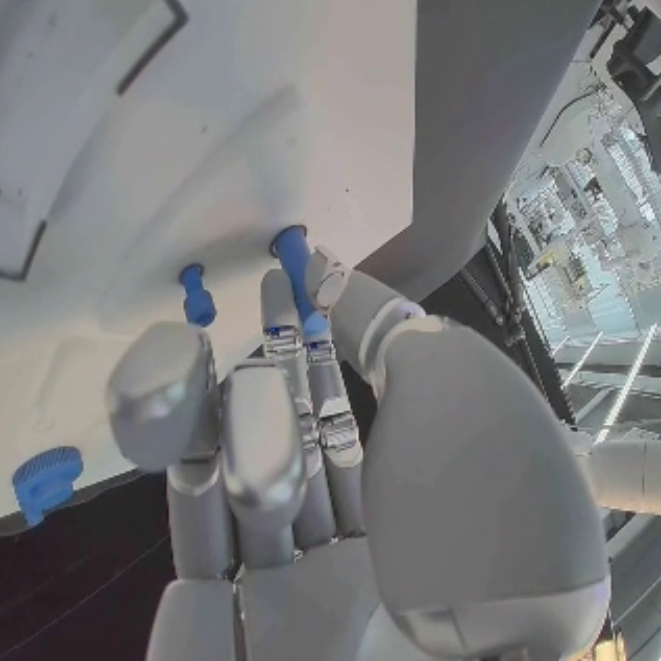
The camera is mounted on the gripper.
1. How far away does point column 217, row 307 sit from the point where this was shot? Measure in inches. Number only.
6.2
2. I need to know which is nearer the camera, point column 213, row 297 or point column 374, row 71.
point column 374, row 71
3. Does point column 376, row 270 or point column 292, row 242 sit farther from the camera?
point column 376, row 270
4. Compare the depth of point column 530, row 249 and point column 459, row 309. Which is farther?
point column 530, row 249
